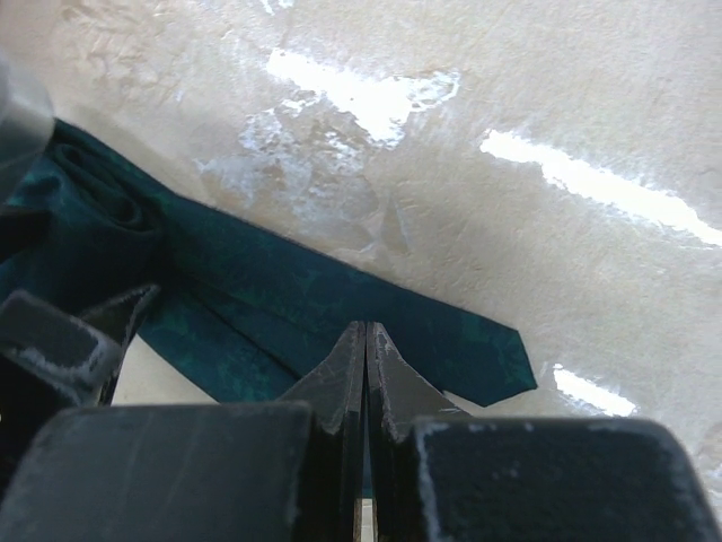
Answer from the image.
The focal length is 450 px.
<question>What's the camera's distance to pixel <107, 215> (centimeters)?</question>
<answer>17.8 centimeters.</answer>
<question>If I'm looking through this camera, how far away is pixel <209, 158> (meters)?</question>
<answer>0.195 meters.</answer>
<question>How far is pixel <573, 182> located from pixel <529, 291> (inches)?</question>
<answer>1.7 inches.</answer>
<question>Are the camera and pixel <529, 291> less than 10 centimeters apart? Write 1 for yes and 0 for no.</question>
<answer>0</answer>
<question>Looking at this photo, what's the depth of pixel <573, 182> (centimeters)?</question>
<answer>15.6 centimeters.</answer>
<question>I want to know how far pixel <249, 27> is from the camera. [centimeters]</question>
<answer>17.9 centimeters.</answer>
